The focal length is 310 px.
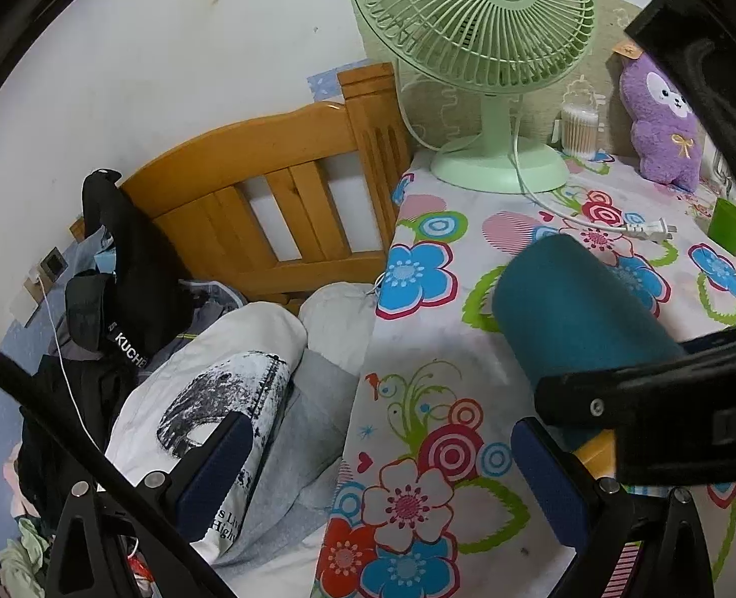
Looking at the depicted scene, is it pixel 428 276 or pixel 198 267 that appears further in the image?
pixel 198 267

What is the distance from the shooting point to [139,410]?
1.035 ft

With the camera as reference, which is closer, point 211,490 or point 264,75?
point 211,490

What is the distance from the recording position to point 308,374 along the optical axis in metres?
0.380

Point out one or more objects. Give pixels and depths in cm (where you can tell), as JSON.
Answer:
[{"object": "cotton-swab jar", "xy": [579, 128], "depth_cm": 30.3}, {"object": "purple plush toy", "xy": [665, 121]}, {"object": "green fan", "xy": [483, 40]}, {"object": "small green cup", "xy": [728, 226]}]

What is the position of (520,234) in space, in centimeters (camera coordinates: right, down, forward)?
(12.4, -5.5, 23.0)

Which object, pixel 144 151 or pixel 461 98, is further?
pixel 144 151

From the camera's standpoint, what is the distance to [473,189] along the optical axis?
30.1 cm

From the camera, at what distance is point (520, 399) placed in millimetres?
137

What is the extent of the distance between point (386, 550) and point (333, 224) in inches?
19.16

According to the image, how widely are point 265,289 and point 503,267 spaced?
0.556 m

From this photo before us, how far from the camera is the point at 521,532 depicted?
0.298 ft

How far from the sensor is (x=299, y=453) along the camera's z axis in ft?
0.922

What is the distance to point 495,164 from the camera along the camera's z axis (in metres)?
0.292

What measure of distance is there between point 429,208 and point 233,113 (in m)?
0.392

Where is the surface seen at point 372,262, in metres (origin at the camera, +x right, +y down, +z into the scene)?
(0.008, -0.066, 0.551)

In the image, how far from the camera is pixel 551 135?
14.08 inches

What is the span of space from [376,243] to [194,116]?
1.398ft
